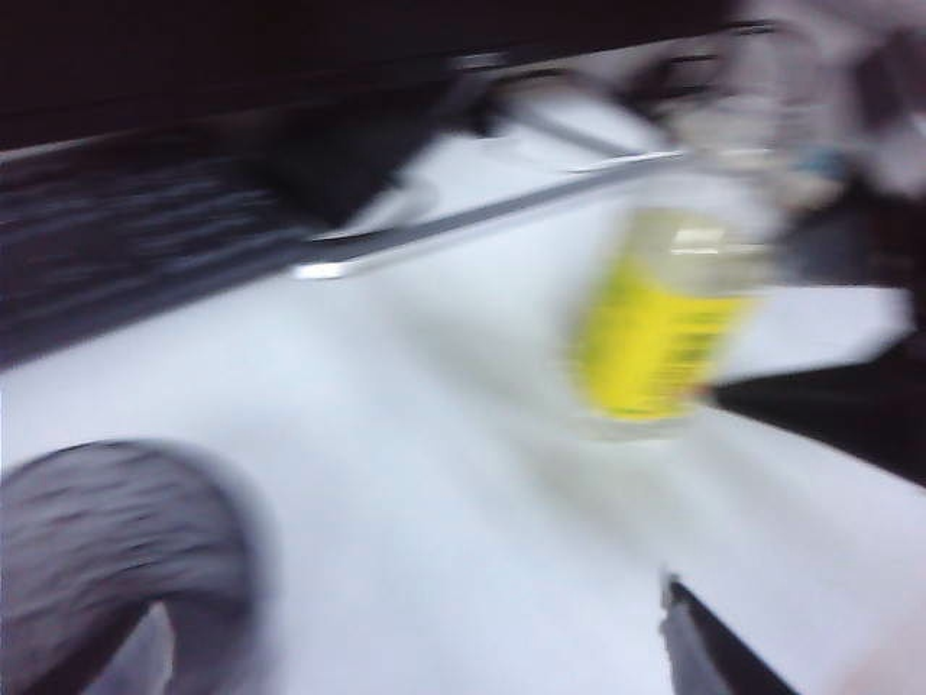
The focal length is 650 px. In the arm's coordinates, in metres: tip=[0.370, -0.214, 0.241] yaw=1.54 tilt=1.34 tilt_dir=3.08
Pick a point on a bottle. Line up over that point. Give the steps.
Bottle: pixel (676, 288)
Where the gripper would land: below the image
Error right in the image ≈ 0.094 m
Error up in the image ≈ 0.163 m
Image right, in the arm's axes = (cos(yaw), sin(yaw)) = (cos(1.54), sin(1.54)) = (0.031, 1.000)
Image up, in the arm's axes = (-sin(yaw), cos(yaw)) = (-1.000, 0.031)
Move = error right · image right + error up · image up = 0.094 · (0.031, 1.000) + 0.163 · (-1.000, 0.031) = (-0.160, 0.099) m
New position = tip + move = (0.370, -0.214) + (-0.160, 0.099) = (0.210, -0.115) m
Length of the move = √((-0.160)² + 0.099²) = 0.188 m
Already lined up (within 0.02 m)? 0.188 ≥ 0.02, so no
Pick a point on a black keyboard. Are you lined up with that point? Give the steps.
Black keyboard: pixel (123, 230)
Where the gripper would land: below the image
Error right in the image ≈ -0.160 m
Error up in the image ≈ 0.245 m
Image right, in the arm's axes = (cos(yaw), sin(yaw)) = (cos(1.54), sin(1.54)) = (0.031, 1.000)
Image up, in the arm's axes = (-sin(yaw), cos(yaw)) = (-1.000, 0.031)
Move = error right · image right + error up · image up = -0.160 · (0.031, 1.000) + 0.245 · (-1.000, 0.031) = (-0.250, -0.152) m
New position = tip + move = (0.370, -0.214) + (-0.250, -0.152) = (0.120, -0.366) m
Length of the move = √((-0.250)² + (-0.152)²) = 0.293 m
Lined up (within 0.02 m)? 0.293 ≥ 0.02, so no
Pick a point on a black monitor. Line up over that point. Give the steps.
Black monitor: pixel (91, 65)
Where the gripper would land: below the image
Error right in the image ≈ -0.156 m
Error up in the image ≈ 0.241 m
Image right, in the arm's axes = (cos(yaw), sin(yaw)) = (cos(1.54), sin(1.54)) = (0.031, 1.000)
Image up, in the arm's axes = (-sin(yaw), cos(yaw)) = (-1.000, 0.031)
Move = error right · image right + error up · image up = -0.156 · (0.031, 1.000) + 0.241 · (-1.000, 0.031) = (-0.246, -0.149) m
New position = tip + move = (0.370, -0.214) + (-0.246, -0.149) = (0.124, -0.363) m
Length of the move = √((-0.246)² + (-0.149)²) = 0.288 m
Already lined up (within 0.02 m)? 0.288 ≥ 0.02, so no
